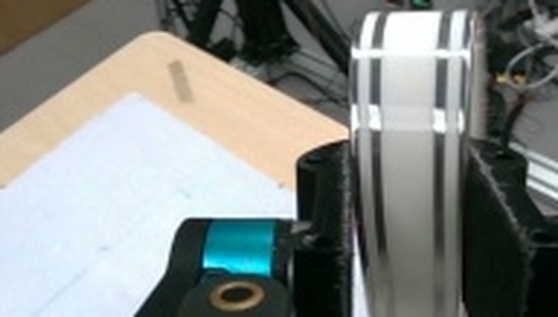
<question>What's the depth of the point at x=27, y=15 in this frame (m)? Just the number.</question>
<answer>1.93</answer>
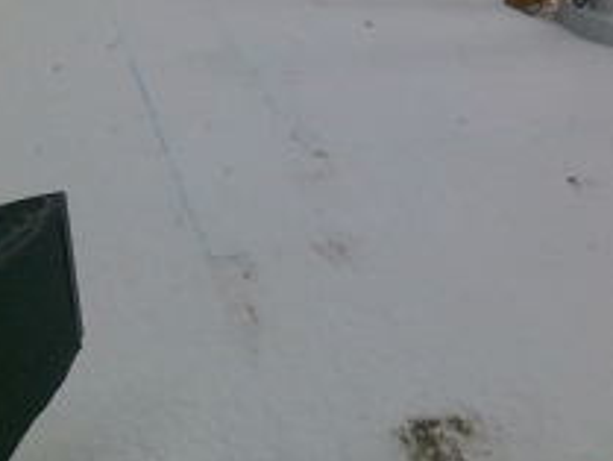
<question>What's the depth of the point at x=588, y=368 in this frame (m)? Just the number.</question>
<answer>0.20</answer>
